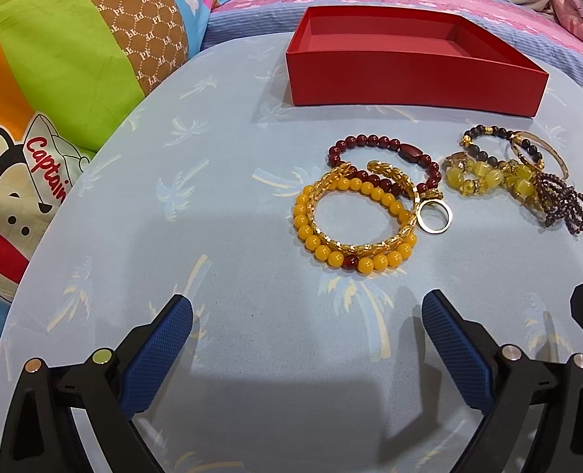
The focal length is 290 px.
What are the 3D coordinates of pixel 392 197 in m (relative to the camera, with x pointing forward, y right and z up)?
(0.152, 0.056, 0.021)

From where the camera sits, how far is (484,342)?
0.231ft

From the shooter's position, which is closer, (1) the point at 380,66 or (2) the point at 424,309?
(2) the point at 424,309

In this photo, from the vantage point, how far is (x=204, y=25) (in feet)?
1.354

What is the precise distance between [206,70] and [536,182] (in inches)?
14.71

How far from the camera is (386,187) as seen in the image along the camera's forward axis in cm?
15.9

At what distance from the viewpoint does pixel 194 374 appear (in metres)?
0.114

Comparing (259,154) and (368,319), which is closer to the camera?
(368,319)

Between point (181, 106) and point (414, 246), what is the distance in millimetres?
256

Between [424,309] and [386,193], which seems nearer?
[424,309]

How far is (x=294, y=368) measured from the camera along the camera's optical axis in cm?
11.2

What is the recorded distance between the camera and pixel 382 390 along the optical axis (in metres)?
0.101

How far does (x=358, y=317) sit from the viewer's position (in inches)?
4.80

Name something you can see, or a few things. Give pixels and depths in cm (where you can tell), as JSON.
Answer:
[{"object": "yellow bead bracelet", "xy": [342, 255]}, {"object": "empty red box", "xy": [412, 87], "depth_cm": 19.4}, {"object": "yellow crystal bracelet", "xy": [485, 178]}, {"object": "dark red bead bracelet", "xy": [380, 143]}, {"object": "gold ring", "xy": [434, 215]}]

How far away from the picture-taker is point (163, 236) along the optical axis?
0.531 ft

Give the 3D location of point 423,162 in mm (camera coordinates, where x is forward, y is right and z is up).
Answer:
(167, 85, 47)

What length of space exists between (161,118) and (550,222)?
337 mm

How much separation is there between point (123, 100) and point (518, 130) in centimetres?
42.0
